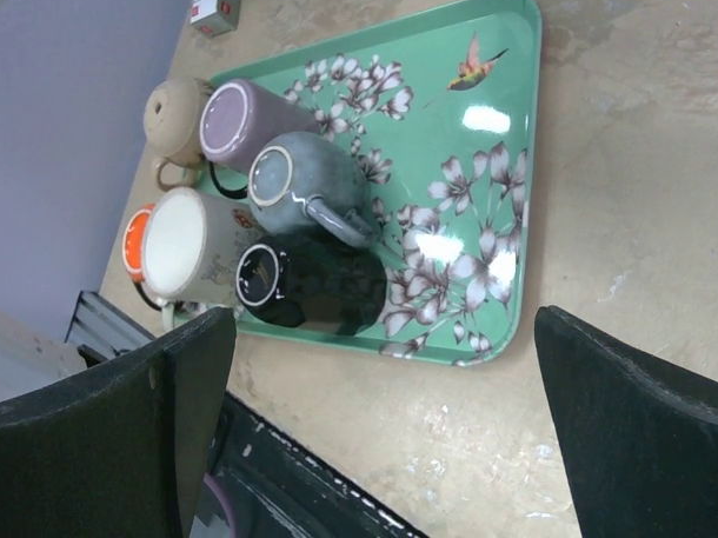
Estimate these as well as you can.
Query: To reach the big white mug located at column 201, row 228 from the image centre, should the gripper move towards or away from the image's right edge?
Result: away from
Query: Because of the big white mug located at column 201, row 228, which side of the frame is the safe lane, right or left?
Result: right
